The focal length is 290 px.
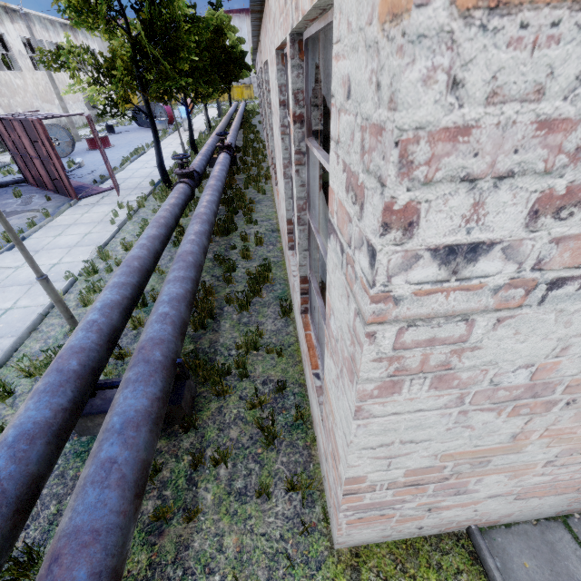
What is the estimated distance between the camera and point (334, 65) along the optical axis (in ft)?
3.91

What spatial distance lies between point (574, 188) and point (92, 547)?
11.4 ft

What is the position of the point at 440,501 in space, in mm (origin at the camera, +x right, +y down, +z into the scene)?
(1280, 1798, 2475)

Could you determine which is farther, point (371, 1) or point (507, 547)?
point (507, 547)

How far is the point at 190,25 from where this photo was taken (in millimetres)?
9766

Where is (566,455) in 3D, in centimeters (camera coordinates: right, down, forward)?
(203, 121, 214)

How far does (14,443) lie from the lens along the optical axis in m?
2.82

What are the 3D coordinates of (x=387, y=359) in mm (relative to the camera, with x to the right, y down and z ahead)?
(418, 296, 1256)

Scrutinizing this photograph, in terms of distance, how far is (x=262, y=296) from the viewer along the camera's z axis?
21.6ft

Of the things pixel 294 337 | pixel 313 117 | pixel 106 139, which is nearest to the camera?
pixel 313 117

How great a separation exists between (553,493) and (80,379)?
5.12 meters

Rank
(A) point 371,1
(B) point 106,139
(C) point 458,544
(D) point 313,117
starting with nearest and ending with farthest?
(A) point 371,1, (D) point 313,117, (C) point 458,544, (B) point 106,139

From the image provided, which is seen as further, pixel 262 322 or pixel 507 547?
pixel 262 322

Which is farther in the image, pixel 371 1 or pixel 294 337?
pixel 294 337

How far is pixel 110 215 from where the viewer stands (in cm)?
1027

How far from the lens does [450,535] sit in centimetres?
309

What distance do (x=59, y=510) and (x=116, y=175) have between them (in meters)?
16.8

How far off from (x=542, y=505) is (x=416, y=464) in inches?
82.4

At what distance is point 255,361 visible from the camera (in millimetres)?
5094

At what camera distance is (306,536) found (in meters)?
3.14

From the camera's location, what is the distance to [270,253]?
812 cm

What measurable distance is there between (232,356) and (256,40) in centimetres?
1138

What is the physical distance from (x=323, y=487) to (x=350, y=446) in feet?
7.41
